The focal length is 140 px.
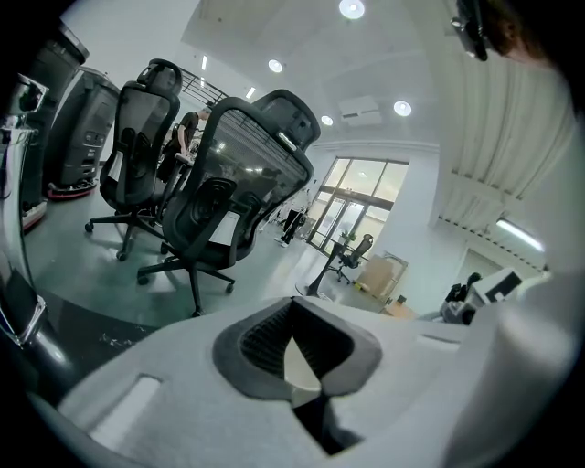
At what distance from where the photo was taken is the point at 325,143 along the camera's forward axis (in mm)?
5787

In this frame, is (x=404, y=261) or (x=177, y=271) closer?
(x=177, y=271)

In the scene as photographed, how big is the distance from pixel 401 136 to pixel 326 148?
3609 mm

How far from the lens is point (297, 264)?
2452 mm

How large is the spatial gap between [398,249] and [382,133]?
4174mm

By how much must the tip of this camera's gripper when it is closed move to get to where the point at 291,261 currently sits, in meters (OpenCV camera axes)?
(-0.041, 0.478, 2.326)

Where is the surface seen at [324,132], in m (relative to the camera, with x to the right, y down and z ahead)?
(1.526, -4.800, 5.648)

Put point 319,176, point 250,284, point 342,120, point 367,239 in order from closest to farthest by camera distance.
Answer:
point 250,284, point 367,239, point 342,120, point 319,176

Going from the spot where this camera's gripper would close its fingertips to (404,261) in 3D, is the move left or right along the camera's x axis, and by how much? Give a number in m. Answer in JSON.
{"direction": "right", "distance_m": 2.950}

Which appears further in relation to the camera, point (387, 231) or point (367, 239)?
point (387, 231)

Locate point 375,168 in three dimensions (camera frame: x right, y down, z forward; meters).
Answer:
(3.242, -2.519, 4.685)

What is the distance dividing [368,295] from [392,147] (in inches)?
197.48

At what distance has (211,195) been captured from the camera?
0.520m

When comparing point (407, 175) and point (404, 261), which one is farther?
point (407, 175)

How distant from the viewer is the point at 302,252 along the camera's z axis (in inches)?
138.73

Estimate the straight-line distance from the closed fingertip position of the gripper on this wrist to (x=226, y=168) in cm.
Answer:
54.5

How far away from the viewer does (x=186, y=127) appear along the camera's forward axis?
137.6cm

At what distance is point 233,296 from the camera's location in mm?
945

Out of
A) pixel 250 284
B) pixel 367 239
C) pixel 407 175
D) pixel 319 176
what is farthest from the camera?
pixel 319 176

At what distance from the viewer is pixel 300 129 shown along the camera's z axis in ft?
1.458

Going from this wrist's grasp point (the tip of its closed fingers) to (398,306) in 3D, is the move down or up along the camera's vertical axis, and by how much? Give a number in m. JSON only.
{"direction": "down", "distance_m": 0.819}

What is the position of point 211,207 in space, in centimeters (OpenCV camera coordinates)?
(-34.9, -10.9, 53.7)

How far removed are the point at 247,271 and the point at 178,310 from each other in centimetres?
84.1

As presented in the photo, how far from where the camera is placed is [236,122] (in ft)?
1.210

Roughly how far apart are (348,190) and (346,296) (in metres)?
4.394

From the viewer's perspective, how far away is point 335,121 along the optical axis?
469.4 cm

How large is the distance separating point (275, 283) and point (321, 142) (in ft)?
22.620
